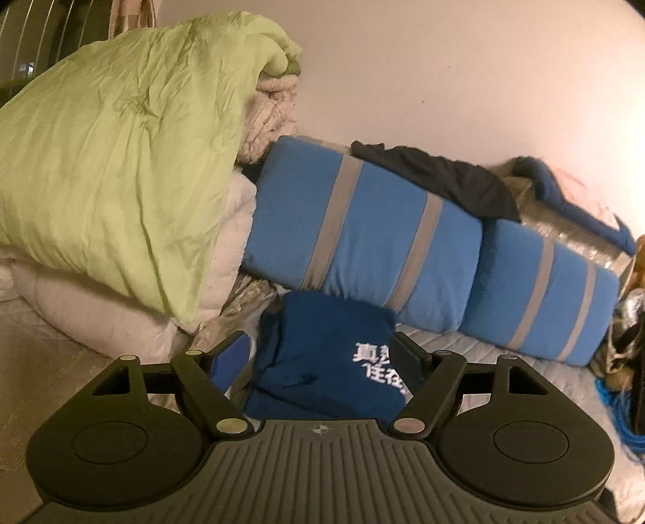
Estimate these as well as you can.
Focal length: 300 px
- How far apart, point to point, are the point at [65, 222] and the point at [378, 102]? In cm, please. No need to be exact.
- About 82 centimetres.
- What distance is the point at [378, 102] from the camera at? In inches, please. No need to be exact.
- Maybe 30 inches.
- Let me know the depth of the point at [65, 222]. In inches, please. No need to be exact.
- About 8 inches.
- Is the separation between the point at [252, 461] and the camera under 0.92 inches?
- Nope
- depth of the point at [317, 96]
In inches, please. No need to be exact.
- I'd say 31 inches.
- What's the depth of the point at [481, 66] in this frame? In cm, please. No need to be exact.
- 64 centimetres from the camera.
